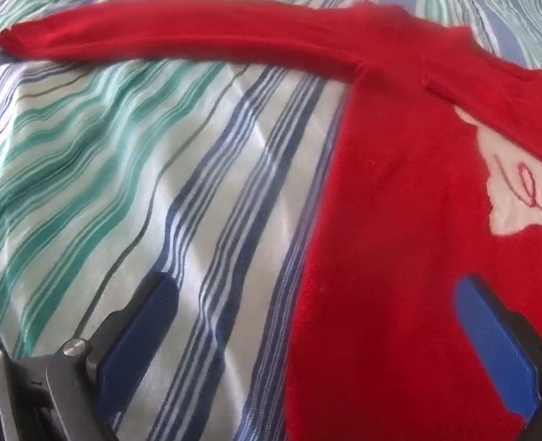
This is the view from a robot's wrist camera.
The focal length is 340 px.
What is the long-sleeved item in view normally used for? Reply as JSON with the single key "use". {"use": "wearing on the upper body"}
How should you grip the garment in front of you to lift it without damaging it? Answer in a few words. Gently pinch a fold of fabric
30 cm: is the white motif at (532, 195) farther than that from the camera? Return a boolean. False
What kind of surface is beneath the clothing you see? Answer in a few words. Striped fabric, like a bedsheet
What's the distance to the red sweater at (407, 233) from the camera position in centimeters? Roughly 17.5 cm
